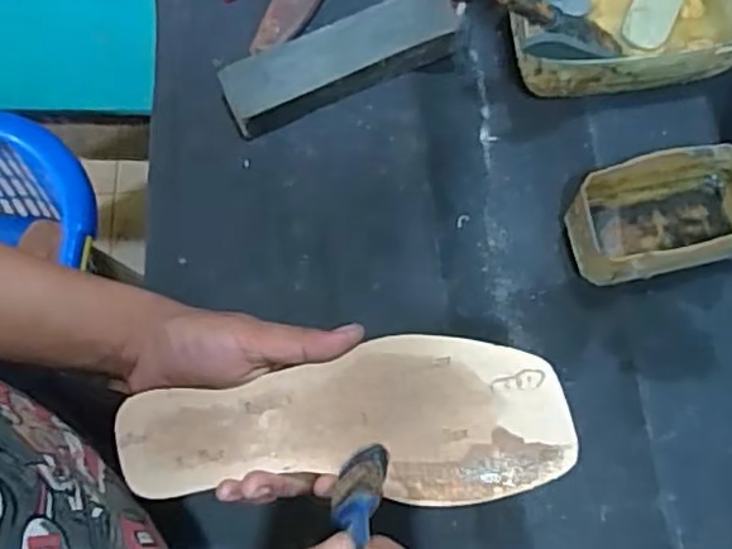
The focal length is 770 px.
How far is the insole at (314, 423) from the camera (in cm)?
41.2
